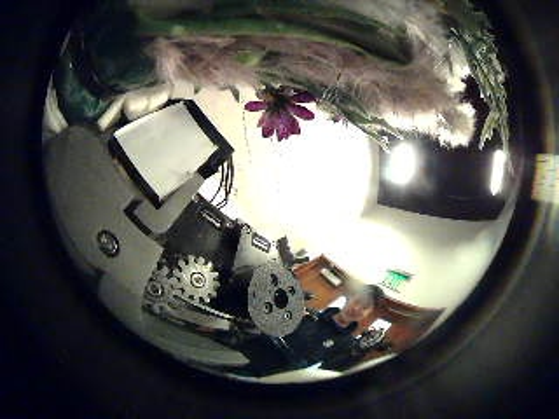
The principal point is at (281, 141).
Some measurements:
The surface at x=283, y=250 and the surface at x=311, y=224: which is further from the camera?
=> the surface at x=311, y=224
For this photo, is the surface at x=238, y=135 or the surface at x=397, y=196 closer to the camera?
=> the surface at x=238, y=135
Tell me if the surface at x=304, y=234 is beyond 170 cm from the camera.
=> no
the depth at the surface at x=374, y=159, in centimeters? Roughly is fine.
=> 177 cm
